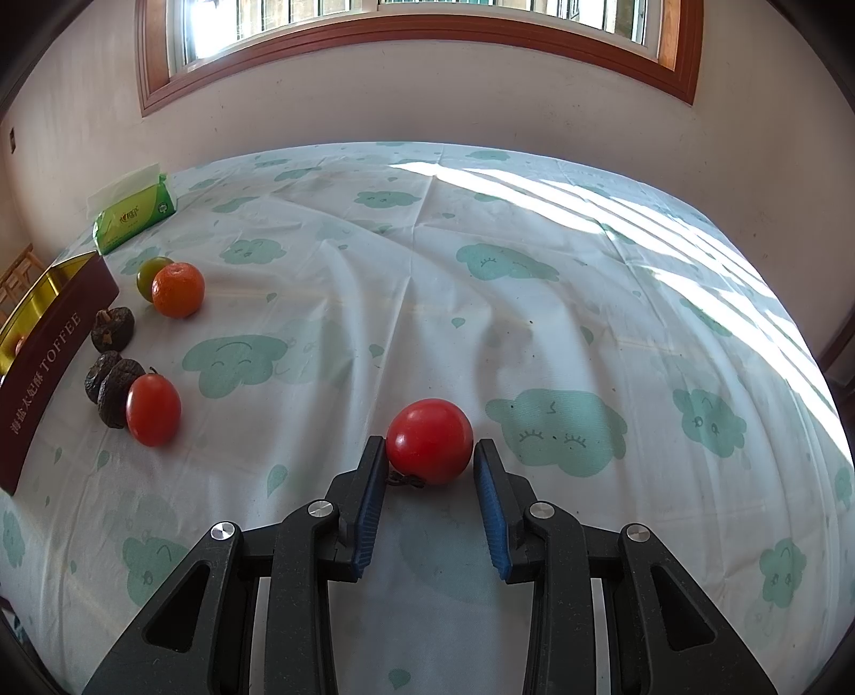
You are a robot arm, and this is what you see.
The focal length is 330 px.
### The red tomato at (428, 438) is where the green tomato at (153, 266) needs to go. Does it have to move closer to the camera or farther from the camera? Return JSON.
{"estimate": "closer"}

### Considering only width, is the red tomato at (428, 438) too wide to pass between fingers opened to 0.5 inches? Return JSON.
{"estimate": true}

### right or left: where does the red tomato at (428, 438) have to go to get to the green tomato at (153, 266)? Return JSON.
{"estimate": "left"}

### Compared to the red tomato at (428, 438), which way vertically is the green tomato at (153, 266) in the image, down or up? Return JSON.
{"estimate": "up"}

